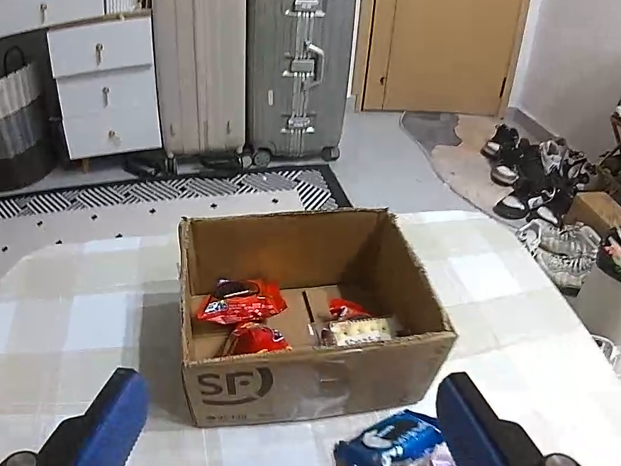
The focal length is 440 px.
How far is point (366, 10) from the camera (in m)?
2.007
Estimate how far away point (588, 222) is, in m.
1.388
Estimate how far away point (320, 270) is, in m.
0.473
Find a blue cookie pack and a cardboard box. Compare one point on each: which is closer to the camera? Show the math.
Blue cookie pack: at (408, 435), depth ≈ 33.9 cm
Cardboard box: at (357, 256), depth ≈ 46.4 cm
Comparison: 33.9 < 46.4
Closer: blue cookie pack
